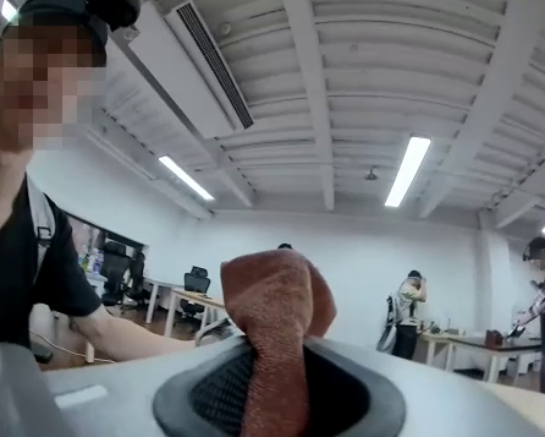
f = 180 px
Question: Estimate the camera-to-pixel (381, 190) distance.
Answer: 10 feet

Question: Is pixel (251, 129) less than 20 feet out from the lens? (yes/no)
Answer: Yes

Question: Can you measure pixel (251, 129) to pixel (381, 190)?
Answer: 8 feet

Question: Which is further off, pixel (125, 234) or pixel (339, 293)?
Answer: Pixel (125, 234)

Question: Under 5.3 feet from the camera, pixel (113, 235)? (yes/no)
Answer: No

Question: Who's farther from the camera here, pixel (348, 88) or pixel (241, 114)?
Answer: Pixel (241, 114)

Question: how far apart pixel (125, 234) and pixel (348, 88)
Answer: 15 feet

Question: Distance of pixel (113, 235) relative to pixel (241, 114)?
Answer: 11 feet

